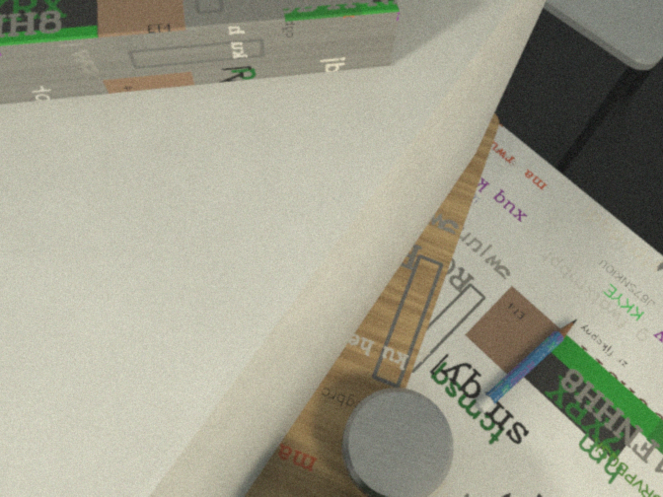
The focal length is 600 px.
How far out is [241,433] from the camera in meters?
0.300

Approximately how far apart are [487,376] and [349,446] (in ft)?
0.460

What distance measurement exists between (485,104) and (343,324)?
0.195 metres

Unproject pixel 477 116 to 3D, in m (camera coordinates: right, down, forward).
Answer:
(0.108, -0.097, 0.440)

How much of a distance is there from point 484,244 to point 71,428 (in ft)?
1.390

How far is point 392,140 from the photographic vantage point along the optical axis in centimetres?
27.0

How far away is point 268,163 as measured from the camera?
263 millimetres

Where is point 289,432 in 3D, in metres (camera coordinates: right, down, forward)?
(-0.034, 0.148, 0.488)

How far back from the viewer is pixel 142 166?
0.261 m

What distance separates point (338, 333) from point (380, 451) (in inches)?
3.92

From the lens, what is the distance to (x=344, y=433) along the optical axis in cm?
45.8

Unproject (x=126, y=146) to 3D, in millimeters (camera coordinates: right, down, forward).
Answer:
(-88, -44, 264)

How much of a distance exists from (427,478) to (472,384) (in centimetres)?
9.8

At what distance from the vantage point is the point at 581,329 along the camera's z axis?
0.531 meters

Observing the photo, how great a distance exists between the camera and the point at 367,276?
0.393 m

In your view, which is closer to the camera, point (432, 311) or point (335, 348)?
point (335, 348)

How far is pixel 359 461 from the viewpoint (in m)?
0.447

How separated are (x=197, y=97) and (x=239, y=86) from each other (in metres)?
0.019

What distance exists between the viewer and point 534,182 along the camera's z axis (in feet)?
1.938
